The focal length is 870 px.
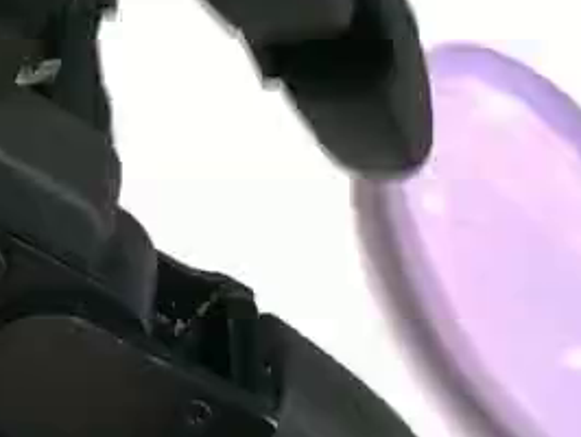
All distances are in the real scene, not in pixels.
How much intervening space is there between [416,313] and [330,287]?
36mm

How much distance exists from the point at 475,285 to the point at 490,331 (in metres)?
0.018

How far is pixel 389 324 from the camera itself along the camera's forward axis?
0.278 metres

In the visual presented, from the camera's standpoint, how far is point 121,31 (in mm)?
267

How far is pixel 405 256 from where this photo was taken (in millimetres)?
287

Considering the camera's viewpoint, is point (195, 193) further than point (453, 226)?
No

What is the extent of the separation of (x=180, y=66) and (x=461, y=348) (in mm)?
126

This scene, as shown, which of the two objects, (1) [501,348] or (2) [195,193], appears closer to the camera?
(2) [195,193]

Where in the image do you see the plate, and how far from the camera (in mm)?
(568, 285), 358 mm

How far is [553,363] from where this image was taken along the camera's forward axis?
0.321m

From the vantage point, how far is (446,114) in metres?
0.362

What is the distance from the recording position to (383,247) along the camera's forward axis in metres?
0.295

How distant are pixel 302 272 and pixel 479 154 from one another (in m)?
0.133

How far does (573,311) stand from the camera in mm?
349

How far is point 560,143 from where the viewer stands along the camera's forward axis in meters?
0.410

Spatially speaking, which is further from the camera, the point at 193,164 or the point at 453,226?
the point at 453,226

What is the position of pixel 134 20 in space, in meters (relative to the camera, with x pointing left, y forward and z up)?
(0.051, 0.273, 0.064)

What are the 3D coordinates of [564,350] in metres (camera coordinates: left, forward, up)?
(-0.102, 0.330, -0.049)
